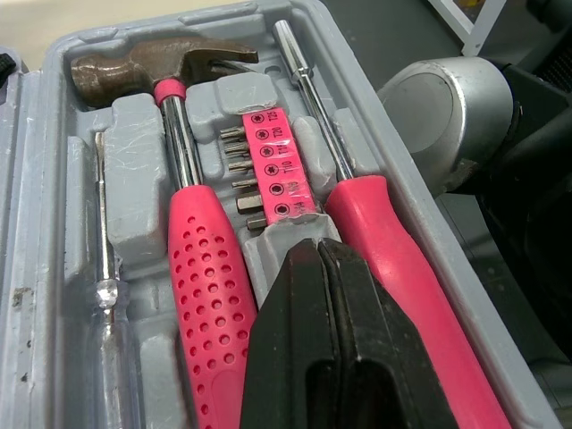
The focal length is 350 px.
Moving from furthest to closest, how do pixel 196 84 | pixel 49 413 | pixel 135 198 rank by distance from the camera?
pixel 196 84 > pixel 135 198 > pixel 49 413

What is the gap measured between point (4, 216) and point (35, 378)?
0.046m

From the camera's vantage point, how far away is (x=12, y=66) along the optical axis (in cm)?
13.3

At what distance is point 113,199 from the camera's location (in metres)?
0.107

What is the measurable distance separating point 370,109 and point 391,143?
1.6 centimetres

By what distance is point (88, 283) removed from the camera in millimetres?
98

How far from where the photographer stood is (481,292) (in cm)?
9.3

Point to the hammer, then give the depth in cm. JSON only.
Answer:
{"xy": [192, 267], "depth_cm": 9.6}

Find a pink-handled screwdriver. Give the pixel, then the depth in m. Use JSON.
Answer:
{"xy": [394, 267], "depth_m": 0.092}

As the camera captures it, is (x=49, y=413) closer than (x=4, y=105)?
Yes

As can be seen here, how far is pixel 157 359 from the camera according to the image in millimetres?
95

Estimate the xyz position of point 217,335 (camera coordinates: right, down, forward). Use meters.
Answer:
(-0.018, 0.031, 0.089)

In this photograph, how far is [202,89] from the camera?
0.129m

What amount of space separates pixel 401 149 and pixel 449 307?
52 millimetres

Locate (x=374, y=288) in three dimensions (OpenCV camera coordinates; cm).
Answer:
(1.7, 1.5, 7.1)

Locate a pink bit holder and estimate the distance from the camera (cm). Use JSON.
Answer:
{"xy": [273, 161], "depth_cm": 11.3}

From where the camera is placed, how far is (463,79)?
21.6 cm

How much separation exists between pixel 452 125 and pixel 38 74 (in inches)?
8.48

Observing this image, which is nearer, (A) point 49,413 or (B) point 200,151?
(A) point 49,413

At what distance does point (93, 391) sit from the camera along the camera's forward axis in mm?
88
